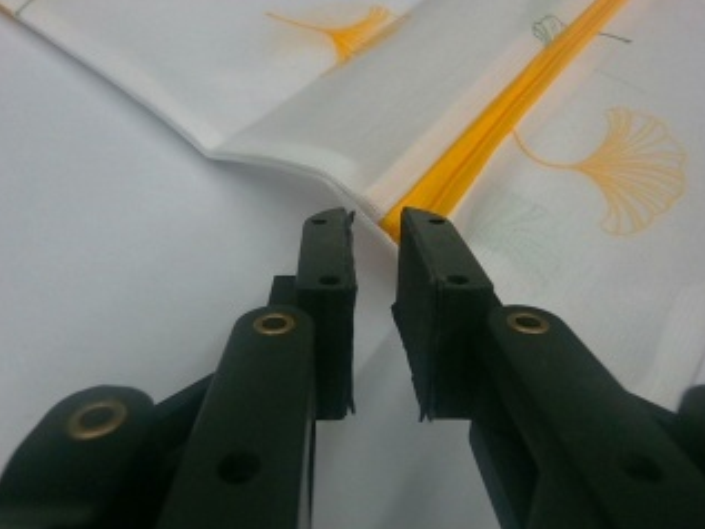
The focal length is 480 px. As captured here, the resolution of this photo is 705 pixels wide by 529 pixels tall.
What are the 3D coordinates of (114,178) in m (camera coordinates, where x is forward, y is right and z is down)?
(0.153, -0.077, -0.028)

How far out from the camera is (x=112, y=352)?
123 mm

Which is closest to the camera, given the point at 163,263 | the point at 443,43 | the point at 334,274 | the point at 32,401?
the point at 334,274

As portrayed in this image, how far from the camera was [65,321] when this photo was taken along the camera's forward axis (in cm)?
12.6

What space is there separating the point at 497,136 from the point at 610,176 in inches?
1.63

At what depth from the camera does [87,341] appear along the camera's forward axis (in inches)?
4.87

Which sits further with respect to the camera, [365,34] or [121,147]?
[365,34]

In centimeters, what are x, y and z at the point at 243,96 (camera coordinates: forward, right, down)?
(17.6, -4.0, -6.2)

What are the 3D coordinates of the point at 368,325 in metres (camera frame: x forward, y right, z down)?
(0.132, 0.004, 0.017)

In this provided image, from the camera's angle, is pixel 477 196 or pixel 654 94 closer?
pixel 477 196

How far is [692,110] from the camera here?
0.634ft

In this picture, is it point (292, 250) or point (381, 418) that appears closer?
point (381, 418)

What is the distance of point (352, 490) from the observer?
0.359ft

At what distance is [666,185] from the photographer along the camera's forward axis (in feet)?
0.555

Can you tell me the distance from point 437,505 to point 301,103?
13.7cm

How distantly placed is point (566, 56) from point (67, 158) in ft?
0.648

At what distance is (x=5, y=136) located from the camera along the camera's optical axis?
0.159 metres

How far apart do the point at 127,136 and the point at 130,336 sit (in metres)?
0.076

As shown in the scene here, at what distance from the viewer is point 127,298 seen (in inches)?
5.16

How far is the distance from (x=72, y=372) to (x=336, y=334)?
0.079 m

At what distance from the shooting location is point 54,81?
175 millimetres

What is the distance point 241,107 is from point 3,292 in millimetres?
95

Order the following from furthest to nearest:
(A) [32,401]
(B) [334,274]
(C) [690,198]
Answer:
(C) [690,198] → (A) [32,401] → (B) [334,274]
